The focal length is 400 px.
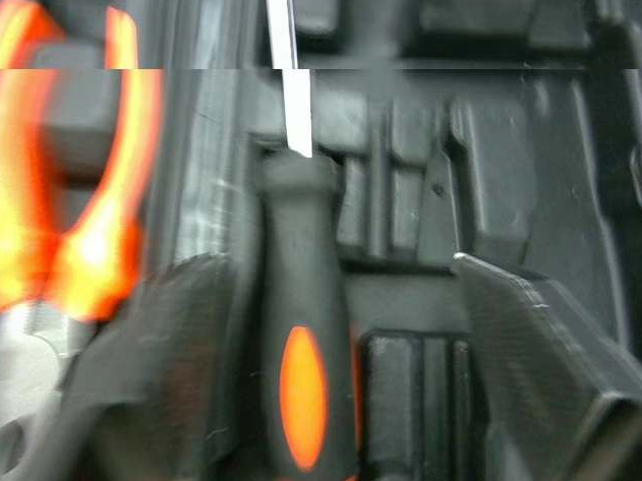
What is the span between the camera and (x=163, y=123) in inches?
4.38

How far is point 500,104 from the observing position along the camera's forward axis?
0.401ft

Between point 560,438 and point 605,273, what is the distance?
7.4 centimetres

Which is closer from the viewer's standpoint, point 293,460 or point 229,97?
point 293,460

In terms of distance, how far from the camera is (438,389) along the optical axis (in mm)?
103

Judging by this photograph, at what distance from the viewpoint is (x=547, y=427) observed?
0.066 meters

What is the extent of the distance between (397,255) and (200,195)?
0.057 m

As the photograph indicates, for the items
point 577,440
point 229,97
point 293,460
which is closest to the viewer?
point 577,440

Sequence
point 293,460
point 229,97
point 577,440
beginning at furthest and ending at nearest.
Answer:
point 229,97 > point 293,460 > point 577,440

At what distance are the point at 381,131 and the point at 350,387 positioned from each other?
73 mm

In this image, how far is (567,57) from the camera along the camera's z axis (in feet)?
0.417

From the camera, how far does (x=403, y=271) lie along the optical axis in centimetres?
11.1

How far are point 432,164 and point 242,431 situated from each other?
0.089 metres

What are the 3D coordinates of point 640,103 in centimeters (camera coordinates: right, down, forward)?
(9.6, -4.1, 11.7)

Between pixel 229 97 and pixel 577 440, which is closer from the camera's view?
pixel 577 440

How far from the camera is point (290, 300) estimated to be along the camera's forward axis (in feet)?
0.328

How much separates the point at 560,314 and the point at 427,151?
0.066 m

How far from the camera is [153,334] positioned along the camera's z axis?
6.2cm

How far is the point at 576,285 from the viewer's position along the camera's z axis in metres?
0.115

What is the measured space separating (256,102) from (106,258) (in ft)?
0.196

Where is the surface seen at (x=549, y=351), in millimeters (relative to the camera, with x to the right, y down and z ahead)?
(37, 18, 64)

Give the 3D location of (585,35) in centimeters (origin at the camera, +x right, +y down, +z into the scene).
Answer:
(8.5, -6.6, 12.6)
